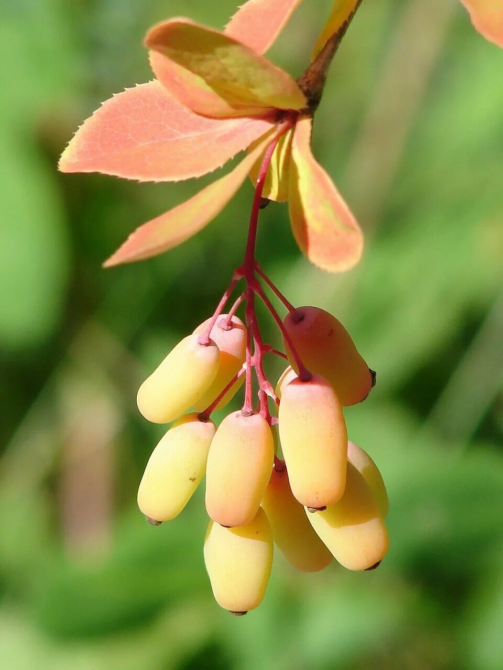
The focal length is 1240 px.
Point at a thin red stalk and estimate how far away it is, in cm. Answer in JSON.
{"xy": [248, 356], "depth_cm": 9.9}
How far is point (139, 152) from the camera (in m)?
0.097
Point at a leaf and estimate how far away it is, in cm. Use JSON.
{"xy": [155, 137], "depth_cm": 9.7}
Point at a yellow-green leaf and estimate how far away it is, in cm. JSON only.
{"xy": [185, 215], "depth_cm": 8.5}
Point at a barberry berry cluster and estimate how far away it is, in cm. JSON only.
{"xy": [247, 457], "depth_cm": 9.6}
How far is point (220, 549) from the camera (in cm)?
10.3
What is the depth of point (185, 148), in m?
0.096
